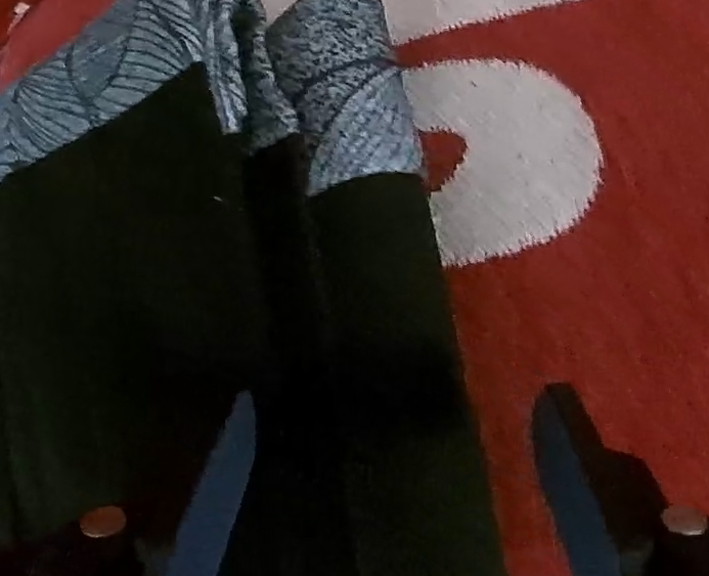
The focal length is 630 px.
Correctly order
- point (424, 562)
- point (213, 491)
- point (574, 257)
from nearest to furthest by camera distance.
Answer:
point (213, 491), point (424, 562), point (574, 257)

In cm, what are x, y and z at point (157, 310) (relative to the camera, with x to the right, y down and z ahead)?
(-4.7, 0.6, 14.5)

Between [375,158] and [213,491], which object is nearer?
[213,491]

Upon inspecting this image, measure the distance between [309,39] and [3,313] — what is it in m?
0.13

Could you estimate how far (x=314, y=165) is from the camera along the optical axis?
0.467 feet

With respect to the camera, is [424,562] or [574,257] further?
[574,257]

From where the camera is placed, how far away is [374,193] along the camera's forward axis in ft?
0.47

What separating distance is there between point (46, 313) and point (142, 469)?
0.05m

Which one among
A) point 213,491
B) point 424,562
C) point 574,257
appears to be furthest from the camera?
point 574,257

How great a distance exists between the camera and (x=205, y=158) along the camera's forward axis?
0.14 m

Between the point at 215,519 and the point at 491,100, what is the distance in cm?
12.7

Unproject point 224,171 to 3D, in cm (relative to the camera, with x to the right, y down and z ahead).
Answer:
(-2.9, -2.6, 13.7)

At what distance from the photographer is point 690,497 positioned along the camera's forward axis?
5.38 inches

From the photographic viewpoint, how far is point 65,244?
16.2 cm

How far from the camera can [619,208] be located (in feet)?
0.48

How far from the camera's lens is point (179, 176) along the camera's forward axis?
0.464 feet

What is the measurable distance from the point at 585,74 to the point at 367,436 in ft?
0.35

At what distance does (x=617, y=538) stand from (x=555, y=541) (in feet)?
0.29

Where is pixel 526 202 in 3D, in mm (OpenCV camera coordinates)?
(45, -22, 160)

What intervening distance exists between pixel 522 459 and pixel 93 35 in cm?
16.0

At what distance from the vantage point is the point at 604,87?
14.9cm

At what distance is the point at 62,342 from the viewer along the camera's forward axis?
0.16m
